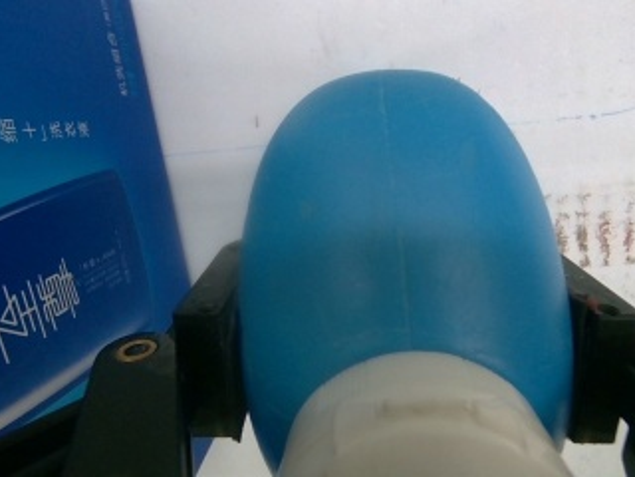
- depth from camera for the blue bottle seen at (397, 247)
No need to be exact. Don't use digits.
- three inches
- Not the pixel distance, the real one: how far is the point at (626, 394) from the blue bottle seen at (397, 247)? No need to be exact. Don't use digits.
- two inches
- How far away does the point at (457, 203) sit from the point where this was shot? No need to be exact. Don't use digits.
- three inches
